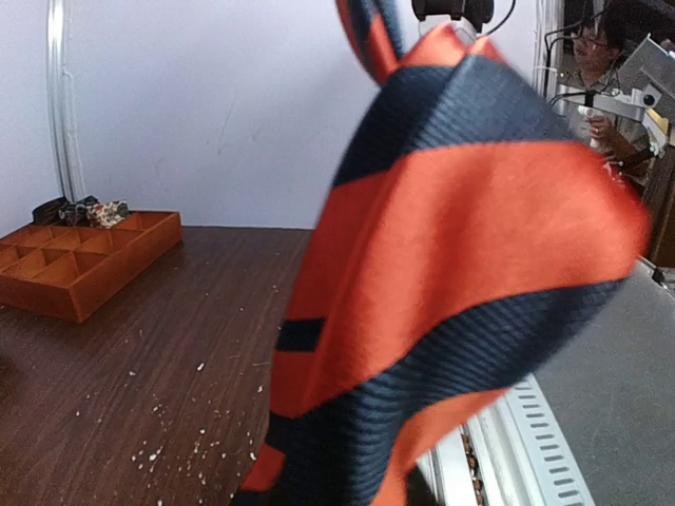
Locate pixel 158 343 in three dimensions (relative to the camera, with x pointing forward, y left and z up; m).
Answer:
(0.321, 0.192, -0.081)

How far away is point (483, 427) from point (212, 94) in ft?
2.208

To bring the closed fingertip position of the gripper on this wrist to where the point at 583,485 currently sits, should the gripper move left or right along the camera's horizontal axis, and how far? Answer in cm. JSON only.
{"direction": "right", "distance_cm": 16.8}

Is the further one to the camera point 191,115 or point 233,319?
point 191,115

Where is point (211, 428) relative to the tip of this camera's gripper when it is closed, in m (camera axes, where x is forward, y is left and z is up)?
(0.143, 0.104, -0.073)

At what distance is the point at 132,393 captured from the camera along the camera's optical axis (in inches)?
10.04

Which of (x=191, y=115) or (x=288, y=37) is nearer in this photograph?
(x=288, y=37)

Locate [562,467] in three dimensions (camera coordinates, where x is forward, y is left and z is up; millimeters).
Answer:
(198, -158, -150)

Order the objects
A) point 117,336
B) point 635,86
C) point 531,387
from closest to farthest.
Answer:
point 531,387
point 117,336
point 635,86

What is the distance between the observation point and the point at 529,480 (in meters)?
0.193

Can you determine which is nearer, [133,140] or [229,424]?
[229,424]

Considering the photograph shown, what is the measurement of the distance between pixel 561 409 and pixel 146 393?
1.174 ft

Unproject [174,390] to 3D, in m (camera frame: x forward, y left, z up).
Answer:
(0.266, 0.148, -0.109)

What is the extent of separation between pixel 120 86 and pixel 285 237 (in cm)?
49.1

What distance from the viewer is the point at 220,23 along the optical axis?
529 mm

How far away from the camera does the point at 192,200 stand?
0.681 m

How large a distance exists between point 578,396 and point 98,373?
447mm

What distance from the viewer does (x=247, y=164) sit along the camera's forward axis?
64.9 cm

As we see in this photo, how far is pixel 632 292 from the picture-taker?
436mm

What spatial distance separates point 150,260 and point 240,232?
6.85 inches

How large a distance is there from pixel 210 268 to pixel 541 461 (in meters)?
0.450

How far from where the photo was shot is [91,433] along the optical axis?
0.209 m

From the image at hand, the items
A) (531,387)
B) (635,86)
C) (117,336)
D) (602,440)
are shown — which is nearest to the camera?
(602,440)

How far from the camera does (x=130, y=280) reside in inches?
16.85

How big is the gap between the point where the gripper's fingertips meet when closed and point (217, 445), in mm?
179

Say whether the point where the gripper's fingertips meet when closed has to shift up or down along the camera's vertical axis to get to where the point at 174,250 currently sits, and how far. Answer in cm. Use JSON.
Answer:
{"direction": "up", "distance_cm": 7.3}

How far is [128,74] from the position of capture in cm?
56.2
